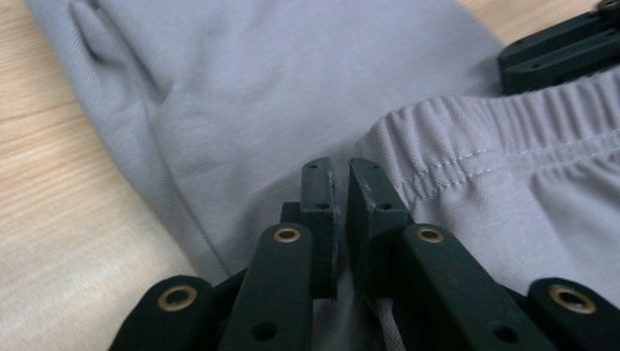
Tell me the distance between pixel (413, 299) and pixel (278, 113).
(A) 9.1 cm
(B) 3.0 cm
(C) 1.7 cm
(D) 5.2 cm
(A) 9.1 cm

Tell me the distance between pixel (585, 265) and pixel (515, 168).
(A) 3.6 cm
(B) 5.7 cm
(A) 3.6 cm

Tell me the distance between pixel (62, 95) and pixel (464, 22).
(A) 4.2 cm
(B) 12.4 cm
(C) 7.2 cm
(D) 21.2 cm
(D) 21.2 cm

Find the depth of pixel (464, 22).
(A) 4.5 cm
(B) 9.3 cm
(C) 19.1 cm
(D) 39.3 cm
(C) 19.1 cm

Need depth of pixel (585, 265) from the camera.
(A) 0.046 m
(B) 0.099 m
(B) 0.099 m

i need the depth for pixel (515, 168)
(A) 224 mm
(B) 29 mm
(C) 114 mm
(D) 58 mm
(C) 114 mm

